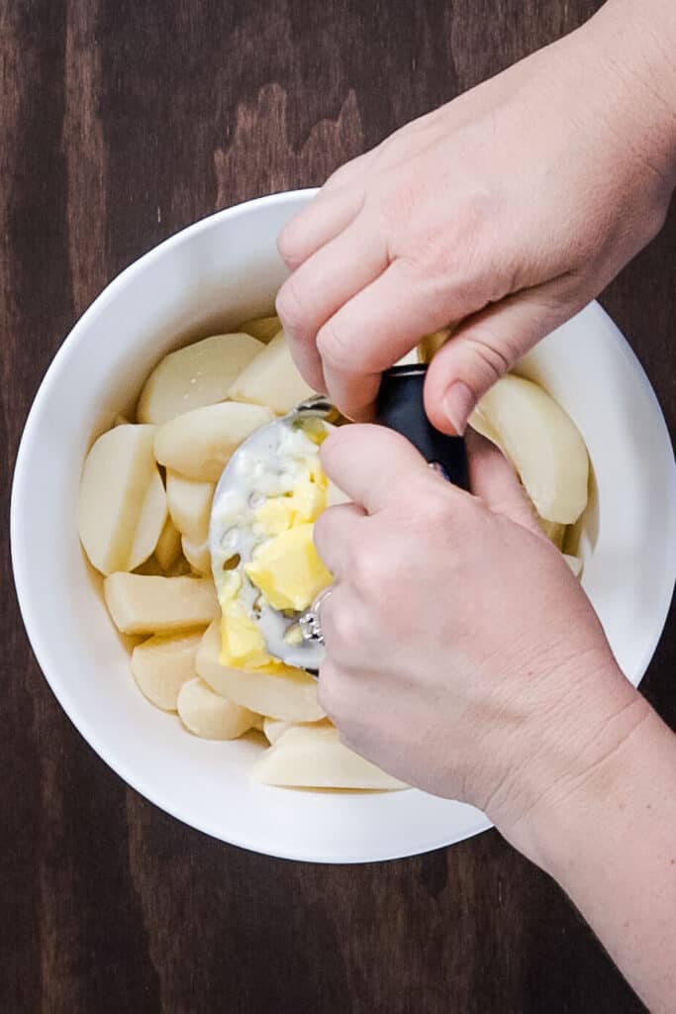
<question>How wide is the yellow butter cube at <289, 568>, for grasping purposes (cm)?</question>
<answer>2.8</answer>
<question>Give your best guess for how wide the boiled potato chunk at <121, 499> is. Report lengths in cm.</question>
<answer>3.0</answer>
<question>Give me the range from the camera to the black rubber handle. Report lengths in cm.</question>
<answer>53.4</answer>
<question>Not the pixel distance, the real one: how far is the yellow butter cube at <289, 568> from the black rubber handle at <418, 423> (cm)?</question>
<answer>8.1</answer>
<question>Okay, and how long is the boiled potato chunk at <121, 499> (cm)?</question>
<answer>5.2</answer>
